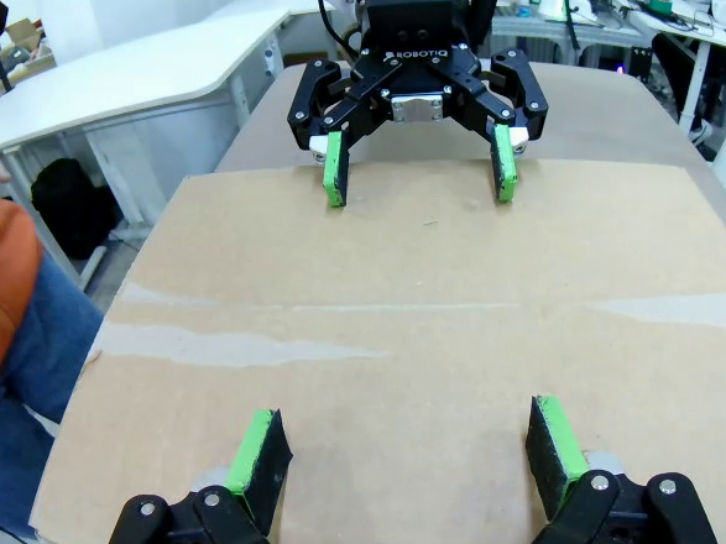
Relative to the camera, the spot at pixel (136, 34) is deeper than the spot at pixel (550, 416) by 1.26 m.
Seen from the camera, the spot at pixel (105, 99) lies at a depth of 0.79 m.
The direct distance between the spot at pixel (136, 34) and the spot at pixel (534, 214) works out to 1.73 m.
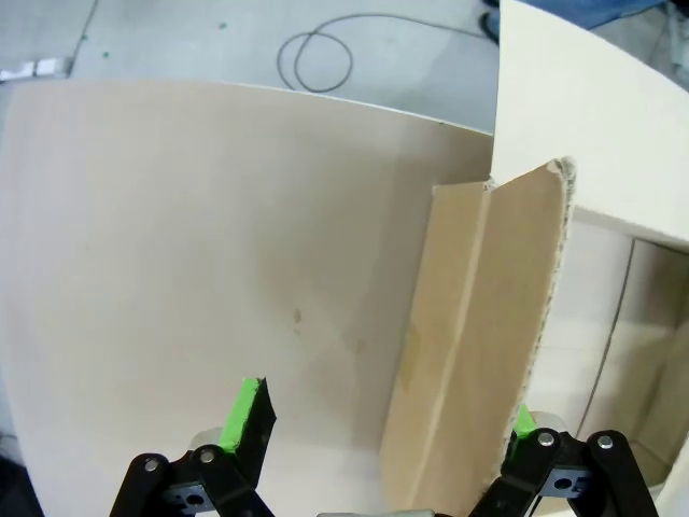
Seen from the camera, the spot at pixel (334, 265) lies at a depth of 0.30 m.
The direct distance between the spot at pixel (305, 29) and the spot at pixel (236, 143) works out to 1.01 m.
